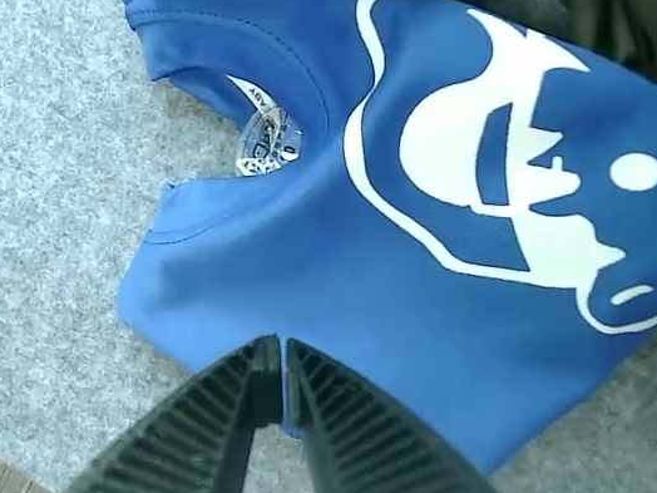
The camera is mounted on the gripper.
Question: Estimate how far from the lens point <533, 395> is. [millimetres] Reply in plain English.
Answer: Point <533, 395> has a depth from the camera of 182 millimeters.

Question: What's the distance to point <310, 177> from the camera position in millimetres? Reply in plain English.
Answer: The range from the camera to point <310, 177> is 168 millimeters.

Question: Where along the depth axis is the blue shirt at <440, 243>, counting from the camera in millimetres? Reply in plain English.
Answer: The camera is separated from the blue shirt at <440, 243> by 178 millimeters.

